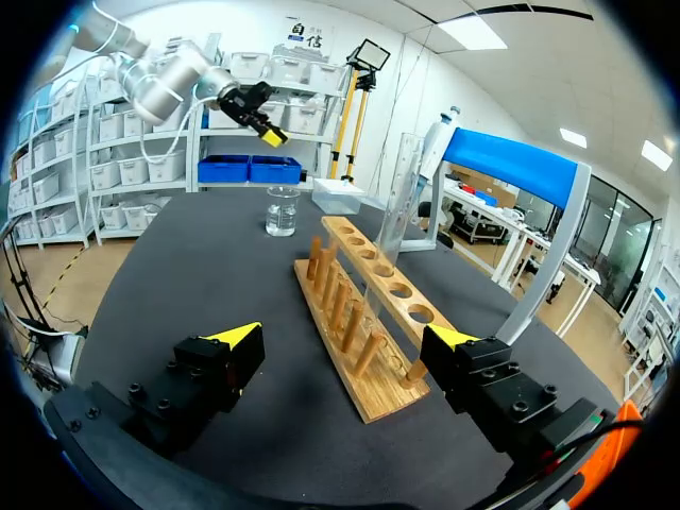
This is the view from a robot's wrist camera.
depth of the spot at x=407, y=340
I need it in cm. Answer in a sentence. Its depth is about 24.3cm.
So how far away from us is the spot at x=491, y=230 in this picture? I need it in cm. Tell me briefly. Approximately 299.6cm.
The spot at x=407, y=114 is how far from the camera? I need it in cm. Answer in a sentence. That's 241.5cm.
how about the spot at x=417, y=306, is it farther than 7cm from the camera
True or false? true
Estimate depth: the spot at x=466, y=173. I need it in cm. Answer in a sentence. The camera is 284.3cm from the spot at x=466, y=173.
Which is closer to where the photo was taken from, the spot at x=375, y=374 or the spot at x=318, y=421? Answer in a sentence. The spot at x=318, y=421 is closer.
